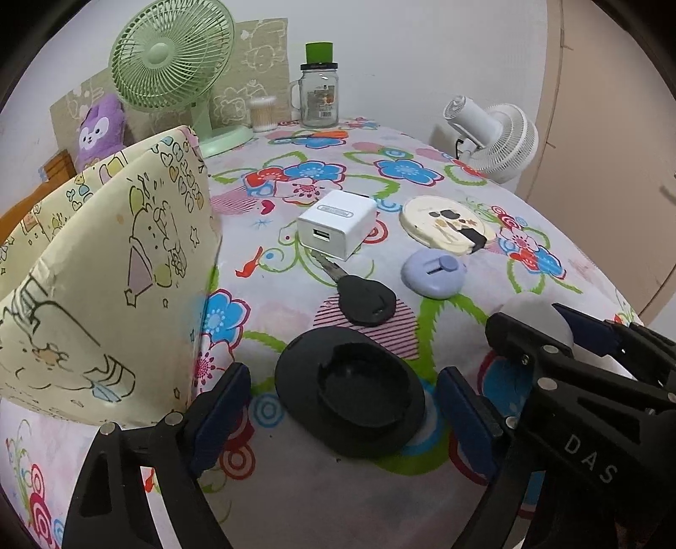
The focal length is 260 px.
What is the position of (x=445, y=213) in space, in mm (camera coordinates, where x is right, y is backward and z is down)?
(88, -199, -68)

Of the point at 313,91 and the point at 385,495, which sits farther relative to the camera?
the point at 313,91

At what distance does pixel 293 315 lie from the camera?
14.3cm

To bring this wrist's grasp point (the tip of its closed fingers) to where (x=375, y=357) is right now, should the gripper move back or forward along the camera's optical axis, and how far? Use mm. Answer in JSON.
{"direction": "back", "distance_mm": 19}

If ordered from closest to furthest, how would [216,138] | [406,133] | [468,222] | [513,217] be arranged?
1. [468,222]
2. [513,217]
3. [216,138]
4. [406,133]

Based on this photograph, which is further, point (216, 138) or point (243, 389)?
point (216, 138)

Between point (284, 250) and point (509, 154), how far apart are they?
0.660m

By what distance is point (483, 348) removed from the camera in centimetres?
12.7

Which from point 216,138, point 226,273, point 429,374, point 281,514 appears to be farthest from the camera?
point 216,138

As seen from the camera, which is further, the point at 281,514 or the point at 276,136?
the point at 276,136

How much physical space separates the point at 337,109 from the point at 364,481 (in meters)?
0.557

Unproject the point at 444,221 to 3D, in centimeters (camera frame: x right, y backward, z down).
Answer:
(8.4, -19.2, -6.0)

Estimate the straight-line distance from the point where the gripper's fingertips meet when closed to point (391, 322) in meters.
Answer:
0.036

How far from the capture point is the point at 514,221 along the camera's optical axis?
0.217 m

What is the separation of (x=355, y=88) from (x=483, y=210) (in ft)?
1.762

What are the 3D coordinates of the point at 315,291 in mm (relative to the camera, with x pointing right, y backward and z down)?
(-15, -154, -2)

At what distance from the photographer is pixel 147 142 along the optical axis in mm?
115

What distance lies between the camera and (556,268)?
17.1 centimetres

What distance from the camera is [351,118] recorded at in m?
0.511

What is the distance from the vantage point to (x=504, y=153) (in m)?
0.511

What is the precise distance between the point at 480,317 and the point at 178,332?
162 mm

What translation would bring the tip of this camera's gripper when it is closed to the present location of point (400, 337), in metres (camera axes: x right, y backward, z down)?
(0.032, -0.002, -0.013)

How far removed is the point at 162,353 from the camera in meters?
0.083

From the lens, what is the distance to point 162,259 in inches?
3.61

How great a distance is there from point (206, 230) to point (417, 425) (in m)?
0.167

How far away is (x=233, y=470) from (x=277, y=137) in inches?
19.07

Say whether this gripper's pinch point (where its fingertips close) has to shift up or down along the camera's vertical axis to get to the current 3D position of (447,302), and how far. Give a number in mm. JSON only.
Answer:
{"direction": "up", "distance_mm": 30}
